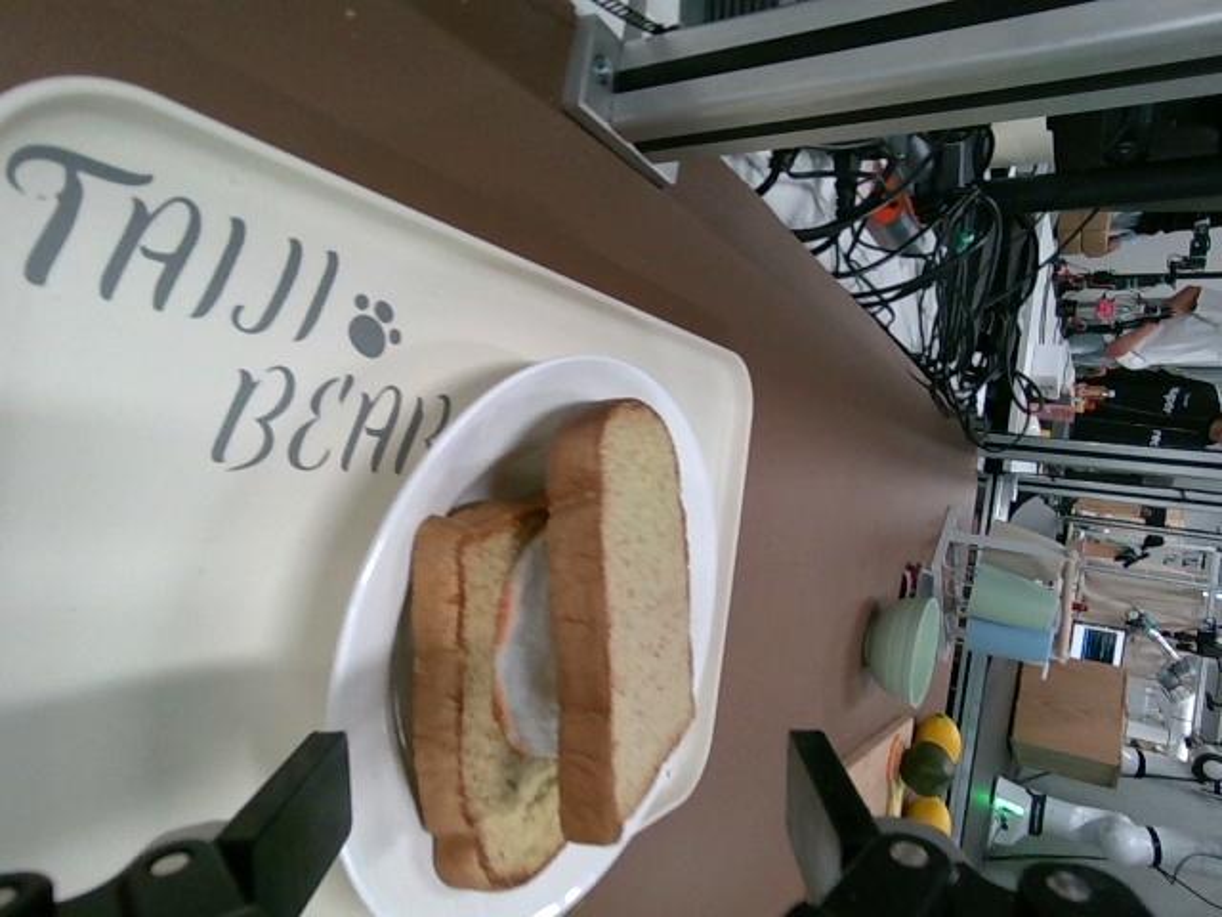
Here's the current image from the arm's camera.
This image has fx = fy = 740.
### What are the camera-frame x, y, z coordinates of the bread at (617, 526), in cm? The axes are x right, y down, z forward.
[0.0, 2.0, 24.9]

